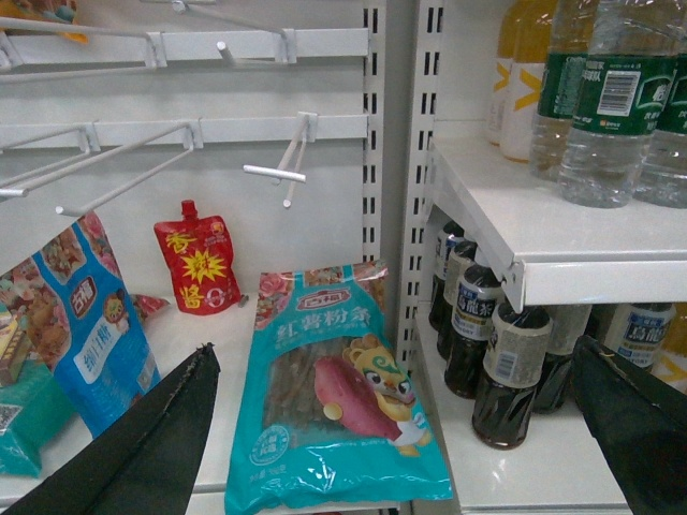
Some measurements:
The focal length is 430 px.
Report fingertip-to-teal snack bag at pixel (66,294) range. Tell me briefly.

The gap is 36.5 cm.

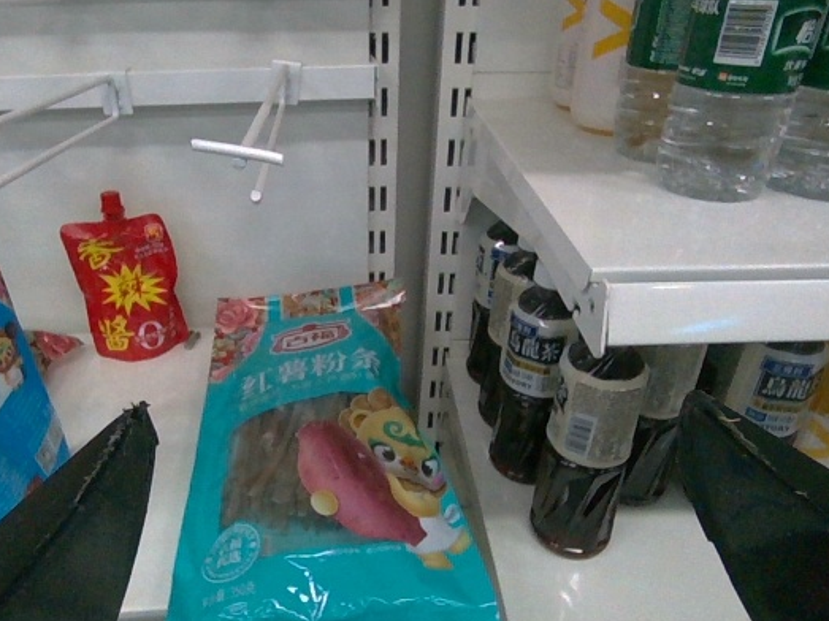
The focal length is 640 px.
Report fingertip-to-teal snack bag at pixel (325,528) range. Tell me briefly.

The gap is 33.9 cm.

